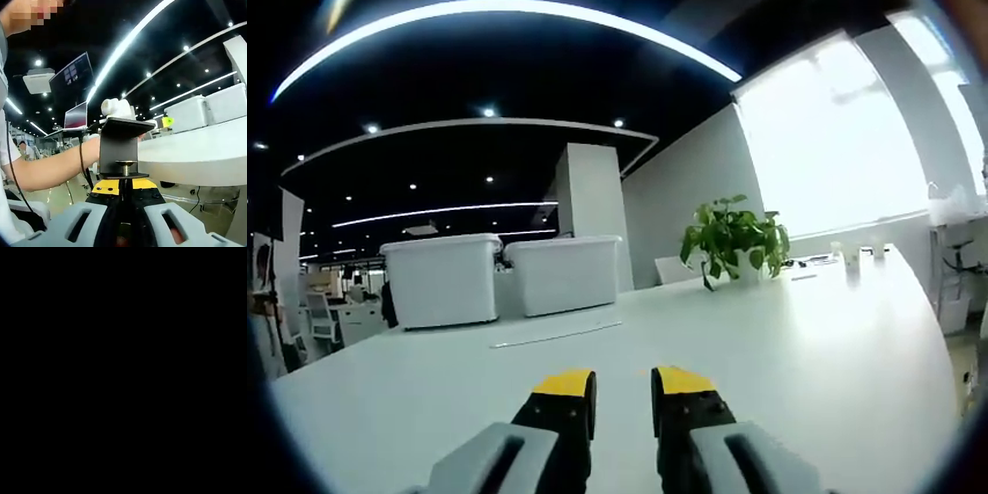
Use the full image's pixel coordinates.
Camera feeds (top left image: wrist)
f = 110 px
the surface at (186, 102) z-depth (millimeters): 846
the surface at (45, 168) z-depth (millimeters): 196
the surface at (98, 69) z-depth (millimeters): 2871
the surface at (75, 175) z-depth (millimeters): 238
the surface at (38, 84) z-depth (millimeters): 2089
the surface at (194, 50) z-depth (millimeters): 2260
